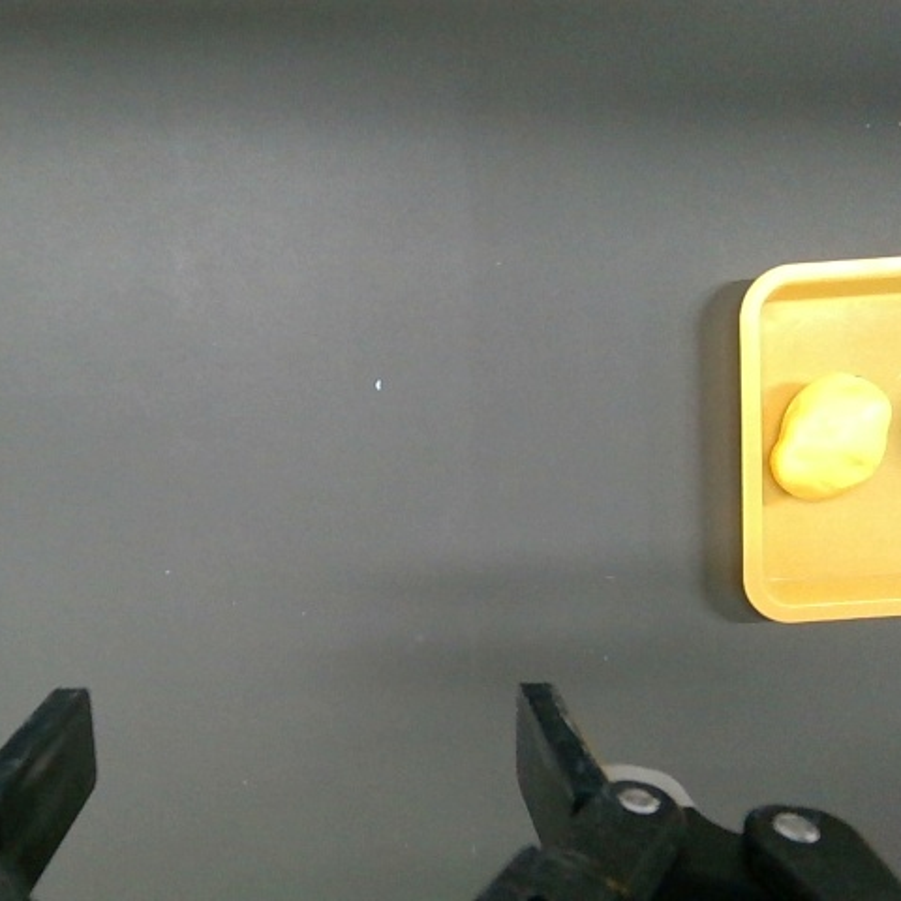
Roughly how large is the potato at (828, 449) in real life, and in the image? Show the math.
True span ≈ 9.2 cm
Edge pixels: (810, 500), (855, 376)
Apparent span = √((855 - 810)² + (500 - 376)²) = 132 px
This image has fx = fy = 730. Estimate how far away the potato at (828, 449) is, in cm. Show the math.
Distance = focal length · true span / apparent span = 730 · 9.2 / 132 = 50.9 cm
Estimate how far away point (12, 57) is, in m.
0.53
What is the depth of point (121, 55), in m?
0.53
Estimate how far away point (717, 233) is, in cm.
53.8
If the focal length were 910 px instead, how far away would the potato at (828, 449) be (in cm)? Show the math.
Distance = focal length · true span / apparent span = 910 · 9.2 / 132 = 63.4 cm
